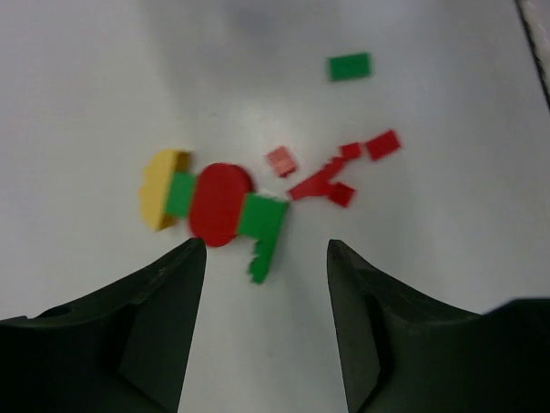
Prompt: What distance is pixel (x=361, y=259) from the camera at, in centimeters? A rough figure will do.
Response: About 12cm

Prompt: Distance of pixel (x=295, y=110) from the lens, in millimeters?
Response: About 277mm

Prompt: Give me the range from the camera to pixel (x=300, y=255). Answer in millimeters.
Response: About 285mm

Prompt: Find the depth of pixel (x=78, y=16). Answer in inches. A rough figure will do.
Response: About 11in

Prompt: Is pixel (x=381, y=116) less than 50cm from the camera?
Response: Yes

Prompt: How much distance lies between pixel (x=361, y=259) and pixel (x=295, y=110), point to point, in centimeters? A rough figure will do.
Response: About 18cm

